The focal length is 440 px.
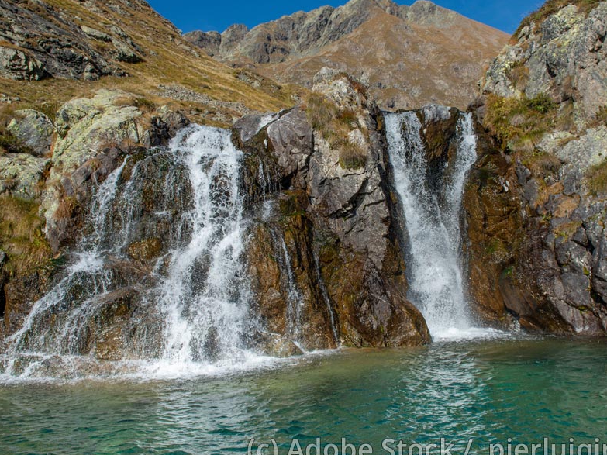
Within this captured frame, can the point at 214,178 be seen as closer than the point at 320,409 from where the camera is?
No

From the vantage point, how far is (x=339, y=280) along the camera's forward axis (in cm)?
2023

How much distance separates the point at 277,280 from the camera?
19.3 meters

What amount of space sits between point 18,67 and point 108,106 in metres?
22.5

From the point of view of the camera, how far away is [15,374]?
16386 millimetres

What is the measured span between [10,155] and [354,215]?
18.9 metres

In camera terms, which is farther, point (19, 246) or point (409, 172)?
point (409, 172)

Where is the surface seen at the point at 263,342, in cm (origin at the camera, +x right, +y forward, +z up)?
(-157, 1791, -463)

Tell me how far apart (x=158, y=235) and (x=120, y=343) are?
5598 millimetres

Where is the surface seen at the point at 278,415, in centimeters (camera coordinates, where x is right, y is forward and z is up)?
(-58, 1079, -454)

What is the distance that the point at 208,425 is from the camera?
10.4 meters

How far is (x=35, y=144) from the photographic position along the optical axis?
26067 millimetres

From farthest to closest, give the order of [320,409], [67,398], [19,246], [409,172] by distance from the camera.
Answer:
[409,172], [19,246], [67,398], [320,409]

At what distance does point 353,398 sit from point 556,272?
13.0m

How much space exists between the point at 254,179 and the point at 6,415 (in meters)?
14.2

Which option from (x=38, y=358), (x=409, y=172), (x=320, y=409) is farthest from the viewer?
(x=409, y=172)

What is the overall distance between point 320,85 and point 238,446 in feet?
68.6

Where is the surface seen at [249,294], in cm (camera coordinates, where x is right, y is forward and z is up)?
(-232, 1921, -287)

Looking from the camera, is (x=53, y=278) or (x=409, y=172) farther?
(x=409, y=172)

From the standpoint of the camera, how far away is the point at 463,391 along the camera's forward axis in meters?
11.8

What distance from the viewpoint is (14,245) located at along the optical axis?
2044cm

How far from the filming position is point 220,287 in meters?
19.4

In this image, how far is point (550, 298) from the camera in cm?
1920
